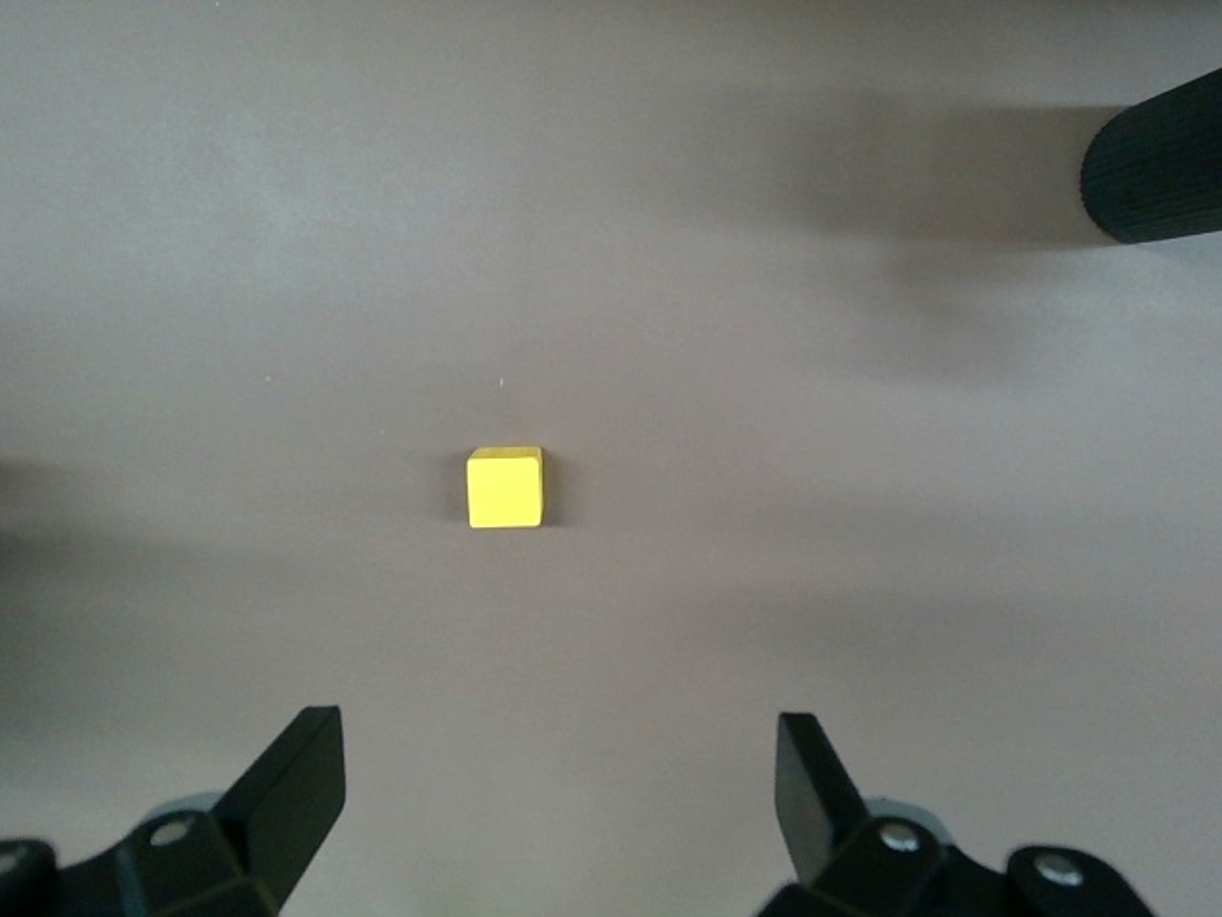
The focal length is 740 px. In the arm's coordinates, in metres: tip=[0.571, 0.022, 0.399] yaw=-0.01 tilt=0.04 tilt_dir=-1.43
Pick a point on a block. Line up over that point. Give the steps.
Block: pixel (506, 486)
Where the gripper would land: (593, 458)
Offset right in the image ≈ -0.059 m
Offset up in the image ≈ -0.011 m
Image right, in the arm's axes = (cos(yaw), sin(yaw)) = (cos(-0.01), sin(-0.01)) = (1.000, -0.010)
Image up, in the arm's axes = (-sin(yaw), cos(yaw)) = (0.010, 1.000)
Move = offset right · image right + offset up · image up = -0.059 · (1.000, -0.010) + (-0.011) · (0.010, 1.000) = (-0.059, -0.010) m
Target = tip + move = (0.571, 0.022) + (-0.059, -0.010) = (0.512, 0.012) m
Length of the move = √((-0.059)² + (-0.010)²) = 0.060 m
Lined up before moving (within 0.02 m)? 0.060 ≥ 0.02, so no
